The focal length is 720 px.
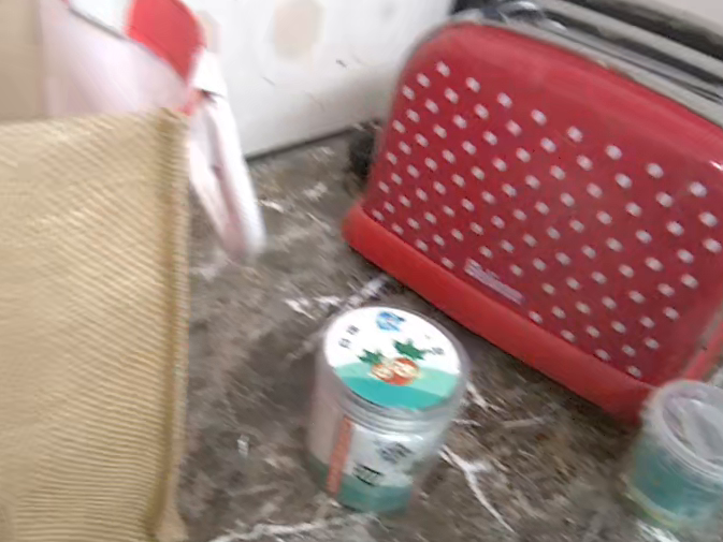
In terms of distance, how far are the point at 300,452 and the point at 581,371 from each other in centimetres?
20.2

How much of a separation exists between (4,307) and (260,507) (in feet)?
0.717

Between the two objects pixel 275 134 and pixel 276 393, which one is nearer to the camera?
pixel 276 393

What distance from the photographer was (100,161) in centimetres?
24.9

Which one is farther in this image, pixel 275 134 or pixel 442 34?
pixel 275 134

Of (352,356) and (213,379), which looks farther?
(213,379)

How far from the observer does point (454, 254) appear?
0.551 m

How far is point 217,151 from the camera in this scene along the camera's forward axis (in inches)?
12.15

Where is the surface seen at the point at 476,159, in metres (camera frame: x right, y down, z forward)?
(0.071, -0.067, 0.512)

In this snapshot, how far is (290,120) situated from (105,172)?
520 mm

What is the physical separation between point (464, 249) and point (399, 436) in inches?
7.38

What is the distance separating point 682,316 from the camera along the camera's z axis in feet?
1.570

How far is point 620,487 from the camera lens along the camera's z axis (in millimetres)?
493

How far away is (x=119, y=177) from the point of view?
10.03 inches

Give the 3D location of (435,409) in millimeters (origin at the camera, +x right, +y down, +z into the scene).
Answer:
(36, 70, 391)

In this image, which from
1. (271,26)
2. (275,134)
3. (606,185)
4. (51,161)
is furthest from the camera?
(275,134)

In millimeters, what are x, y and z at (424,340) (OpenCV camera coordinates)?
(33, 39, 428)

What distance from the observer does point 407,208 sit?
562mm

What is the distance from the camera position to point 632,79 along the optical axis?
46.5 cm

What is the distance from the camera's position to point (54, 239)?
9.90 inches

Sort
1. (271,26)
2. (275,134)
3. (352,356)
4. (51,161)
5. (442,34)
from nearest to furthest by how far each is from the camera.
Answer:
1. (51,161)
2. (352,356)
3. (442,34)
4. (271,26)
5. (275,134)

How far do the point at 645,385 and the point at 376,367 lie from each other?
20.3cm

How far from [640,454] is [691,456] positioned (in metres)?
0.033
